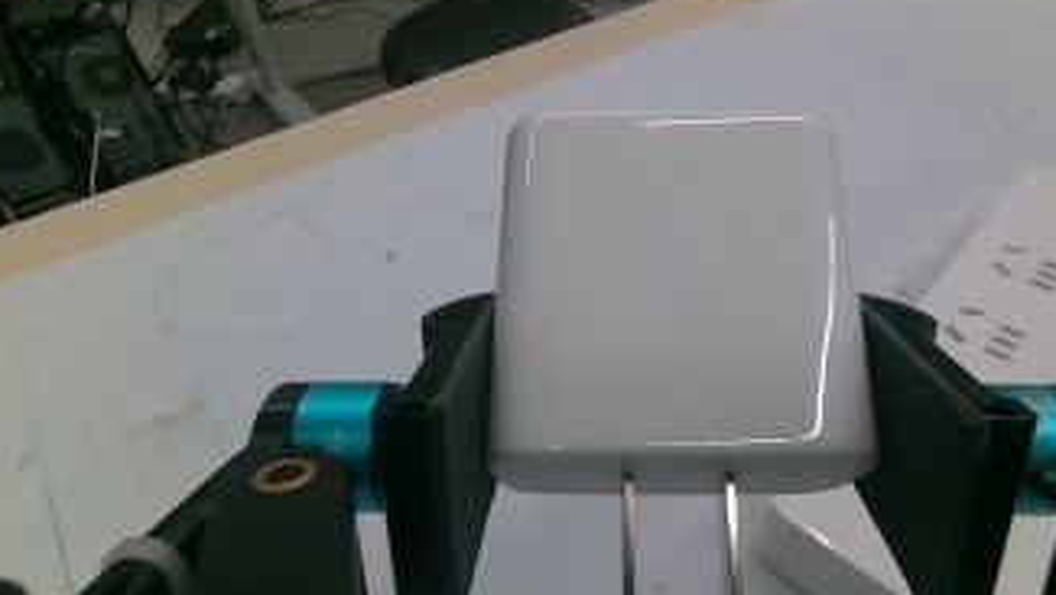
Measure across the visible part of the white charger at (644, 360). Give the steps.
Real span ≈ 4.9 cm
Opposite edges: (495, 360), (865, 360)
Apparent span = 865 - 495 = 370 px
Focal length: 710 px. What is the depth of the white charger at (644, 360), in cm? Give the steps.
Depth = focal length × real span / apparent span = 710 × 4.9 / 370 = 9.4 cm
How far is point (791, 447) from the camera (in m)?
0.086
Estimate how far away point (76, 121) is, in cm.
132.3
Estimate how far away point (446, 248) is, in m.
0.318
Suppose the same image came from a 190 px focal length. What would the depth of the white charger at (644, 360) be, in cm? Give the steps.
Depth = focal length × real span / apparent span = 190 × 4.9 / 370 = 2.5 cm
